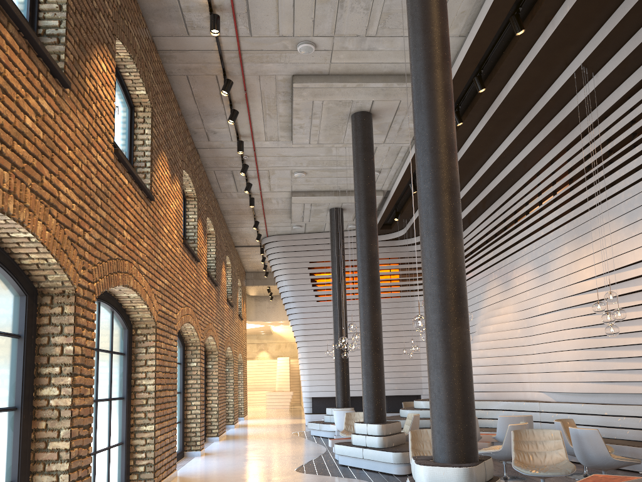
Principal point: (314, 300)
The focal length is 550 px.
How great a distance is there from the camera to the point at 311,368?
698 inches

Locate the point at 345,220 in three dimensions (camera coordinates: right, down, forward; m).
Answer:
(0.89, -2.34, 16.10)

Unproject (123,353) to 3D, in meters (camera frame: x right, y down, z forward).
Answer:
(-2.48, 0.69, 7.20)

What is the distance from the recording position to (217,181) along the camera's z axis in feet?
43.0

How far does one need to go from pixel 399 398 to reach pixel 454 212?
13.3m

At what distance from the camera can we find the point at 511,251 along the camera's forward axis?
461 inches

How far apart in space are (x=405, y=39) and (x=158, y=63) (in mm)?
3571

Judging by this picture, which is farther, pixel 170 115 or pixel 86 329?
pixel 170 115

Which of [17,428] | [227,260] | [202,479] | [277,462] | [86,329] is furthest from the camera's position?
[227,260]

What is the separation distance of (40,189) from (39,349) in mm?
1363

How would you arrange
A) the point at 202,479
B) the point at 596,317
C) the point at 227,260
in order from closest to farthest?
the point at 202,479 < the point at 596,317 < the point at 227,260

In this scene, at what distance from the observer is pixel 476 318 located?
13.9 m

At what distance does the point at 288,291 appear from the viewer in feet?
58.9

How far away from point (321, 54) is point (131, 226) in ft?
12.9

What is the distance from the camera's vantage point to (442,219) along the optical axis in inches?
187

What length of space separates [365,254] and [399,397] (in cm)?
926

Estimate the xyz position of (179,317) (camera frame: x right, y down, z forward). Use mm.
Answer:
(-2230, 270, 9134)

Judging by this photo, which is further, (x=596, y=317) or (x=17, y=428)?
(x=596, y=317)

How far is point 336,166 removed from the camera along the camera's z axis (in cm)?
1235

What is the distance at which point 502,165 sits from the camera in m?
11.1

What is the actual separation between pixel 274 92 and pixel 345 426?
636 centimetres

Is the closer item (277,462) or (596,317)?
(596,317)

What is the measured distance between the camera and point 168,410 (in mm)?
8161
